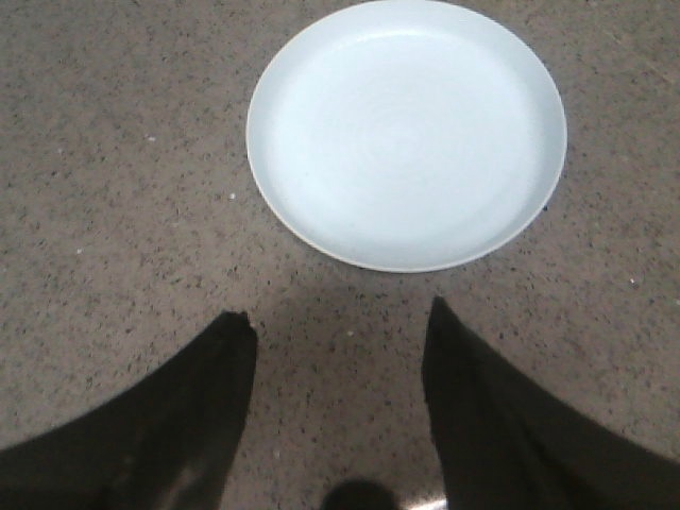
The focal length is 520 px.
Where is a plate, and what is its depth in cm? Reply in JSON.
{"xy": [407, 128], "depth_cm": 31.9}
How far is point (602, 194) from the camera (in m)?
0.30
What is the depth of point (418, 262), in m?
0.28
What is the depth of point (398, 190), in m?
0.30
